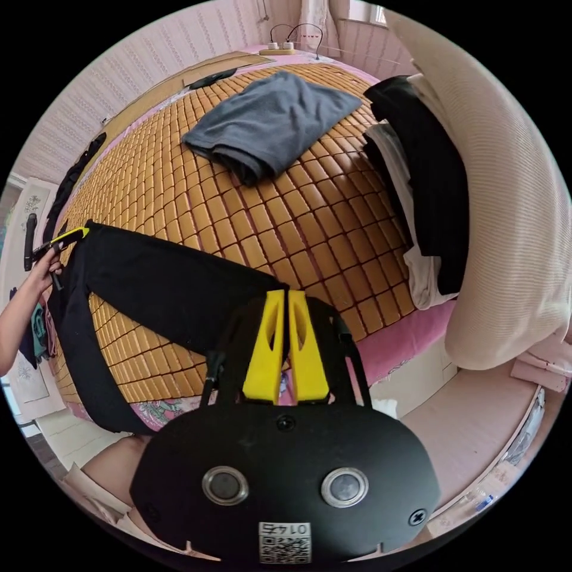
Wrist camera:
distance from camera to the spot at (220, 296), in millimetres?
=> 168 millimetres.
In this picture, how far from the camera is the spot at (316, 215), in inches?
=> 6.6 inches from the camera.
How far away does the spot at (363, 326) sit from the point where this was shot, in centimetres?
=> It's roughly 16.1 centimetres from the lens.
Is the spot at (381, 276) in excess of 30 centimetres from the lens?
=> No
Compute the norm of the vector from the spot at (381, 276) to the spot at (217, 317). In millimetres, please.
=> Best guess: 182 millimetres.
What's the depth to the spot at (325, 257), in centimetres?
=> Its depth is about 16.6 centimetres.
